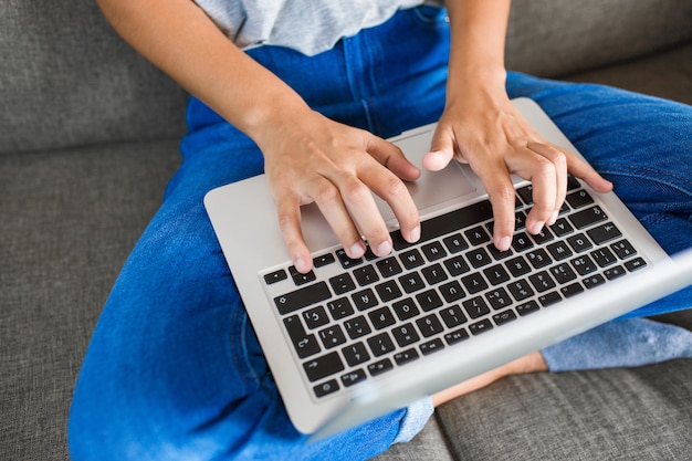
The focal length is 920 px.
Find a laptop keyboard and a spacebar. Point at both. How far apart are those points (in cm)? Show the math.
Laptop keyboard: pixel (440, 286), depth ≈ 71.3 cm
Spacebar: pixel (448, 223), depth ≈ 74.4 cm
Gap in the image plane ≈ 5.0 cm
Depth gap = 74.4 − 71.3 = 3.1 cm
Distance = √(gap in the image plane² + depth gap²) = √(5.0² + 3.1²) = 5.9 cm
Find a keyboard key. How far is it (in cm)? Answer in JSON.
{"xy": [302, 297], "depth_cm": 70.2}
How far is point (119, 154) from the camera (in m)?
1.032
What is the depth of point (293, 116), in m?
0.783
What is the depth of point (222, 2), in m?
0.836
